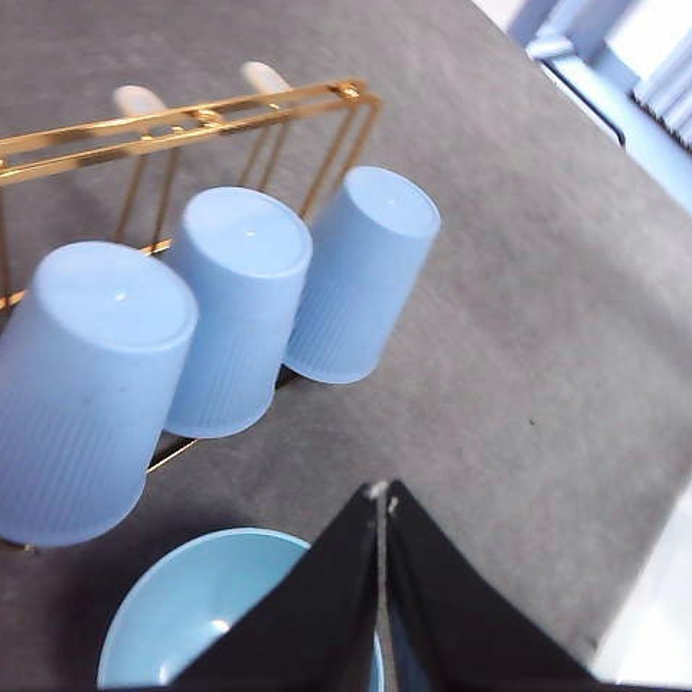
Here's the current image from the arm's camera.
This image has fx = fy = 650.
For the TCP to aim directly at the bowl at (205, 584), the required in-plane correction is 0.08 meters to the left and 0.14 meters down.
Laterally, the cup at (51, 443) lies away from the gripper tips by 0.12 meters to the left.
